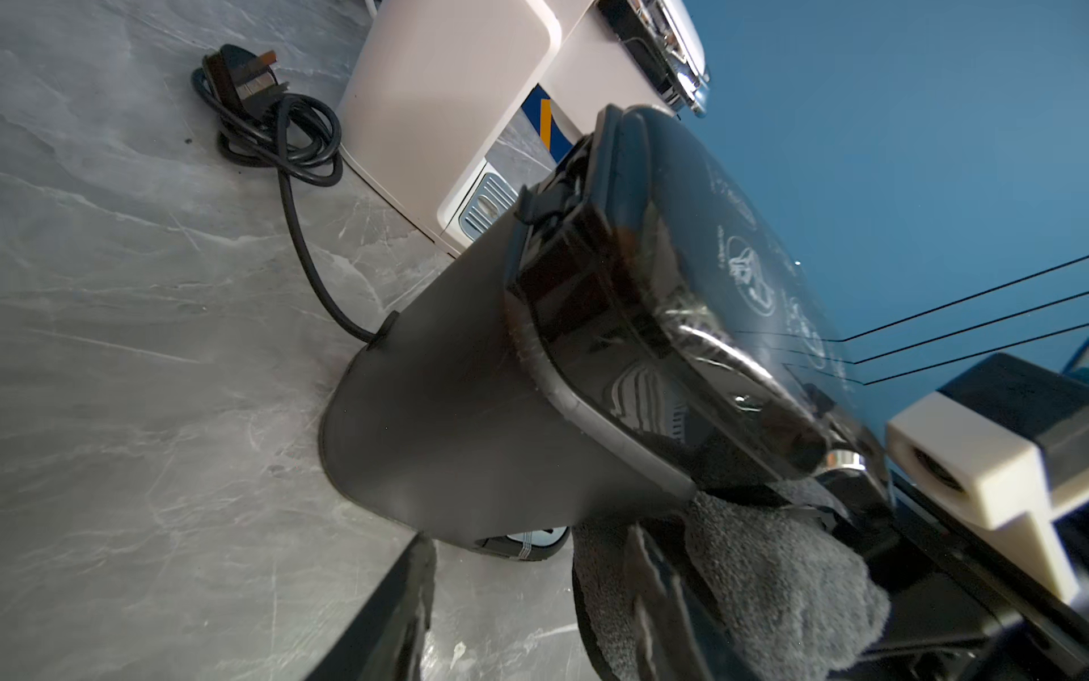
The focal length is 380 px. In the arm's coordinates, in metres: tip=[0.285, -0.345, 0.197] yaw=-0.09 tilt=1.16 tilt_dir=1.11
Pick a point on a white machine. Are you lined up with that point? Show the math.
White machine: at (451, 64)
Where the gripper would land, going straight down: (324, 571)
Gap right in the picture ≈ -0.029 m, after correcting for the viewing angle (in raw pixels, the point is right of the landing spot)
Gap up in the picture ≈ 0.270 m
Picture right, in the arm's axes = (cos(yaw), sin(yaw)) = (cos(-0.09), sin(-0.09)) = (0.996, -0.090)
Picture up, in the arm's axes = (-sin(yaw), cos(yaw)) = (0.090, 0.996)
Move = gap right × picture right + gap up × picture up = -0.029 × (0.996, -0.090) + 0.270 × (0.090, 0.996) = (-0.005, 0.272) m
Goal = tip + move = (0.285, -0.345) + (-0.005, 0.272) = (0.280, -0.073) m
Distance to move = √((-0.005)² + 0.272²) = 0.272 m
Lined up (within 0.02 m)? 0.272 ≥ 0.02, so no
